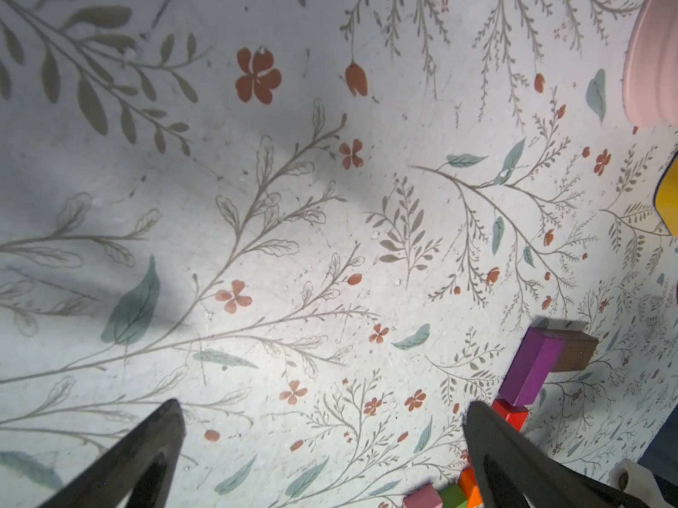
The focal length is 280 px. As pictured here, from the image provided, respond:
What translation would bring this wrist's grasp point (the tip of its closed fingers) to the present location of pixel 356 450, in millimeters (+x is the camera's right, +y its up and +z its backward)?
(15, -68, -89)

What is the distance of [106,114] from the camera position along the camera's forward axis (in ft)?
0.27

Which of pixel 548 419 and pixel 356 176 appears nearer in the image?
pixel 356 176

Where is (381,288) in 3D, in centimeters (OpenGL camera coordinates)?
(2.2, -1.7, -15.2)

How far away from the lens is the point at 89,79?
0.08 meters

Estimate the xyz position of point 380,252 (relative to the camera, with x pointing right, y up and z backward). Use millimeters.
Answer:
(21, 1, -145)

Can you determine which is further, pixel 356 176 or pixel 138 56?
pixel 356 176

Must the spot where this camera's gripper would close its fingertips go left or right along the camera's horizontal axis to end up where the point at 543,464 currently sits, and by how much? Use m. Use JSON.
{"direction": "right", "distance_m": 0.053}

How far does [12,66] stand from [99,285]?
0.06m

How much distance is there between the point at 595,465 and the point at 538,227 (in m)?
0.46

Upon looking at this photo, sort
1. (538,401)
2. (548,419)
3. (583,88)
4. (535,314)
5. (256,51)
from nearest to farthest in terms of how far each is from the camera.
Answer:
1. (256,51)
2. (583,88)
3. (535,314)
4. (538,401)
5. (548,419)

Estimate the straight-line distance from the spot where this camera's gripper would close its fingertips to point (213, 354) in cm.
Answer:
5.8

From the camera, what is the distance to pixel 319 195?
0.12 meters

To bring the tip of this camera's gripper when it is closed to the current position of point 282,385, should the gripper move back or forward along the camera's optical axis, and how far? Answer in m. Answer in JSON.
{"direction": "forward", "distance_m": 0.048}

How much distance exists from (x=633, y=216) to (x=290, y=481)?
0.32m

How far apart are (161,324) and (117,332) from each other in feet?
0.05

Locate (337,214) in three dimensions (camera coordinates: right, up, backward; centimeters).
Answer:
(-0.1, 1.7, -12.8)

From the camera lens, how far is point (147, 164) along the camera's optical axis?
3.59 inches

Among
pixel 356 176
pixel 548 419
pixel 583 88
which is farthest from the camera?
pixel 548 419

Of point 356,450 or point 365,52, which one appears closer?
point 365,52

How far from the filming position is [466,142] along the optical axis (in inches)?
5.78

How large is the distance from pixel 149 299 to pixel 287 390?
0.259 ft

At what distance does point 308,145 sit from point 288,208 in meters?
0.02

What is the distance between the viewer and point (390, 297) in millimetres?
157

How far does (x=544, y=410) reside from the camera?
0.30 metres

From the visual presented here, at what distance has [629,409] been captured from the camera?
41.9 cm

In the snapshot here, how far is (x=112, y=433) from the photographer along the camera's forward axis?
0.370 ft
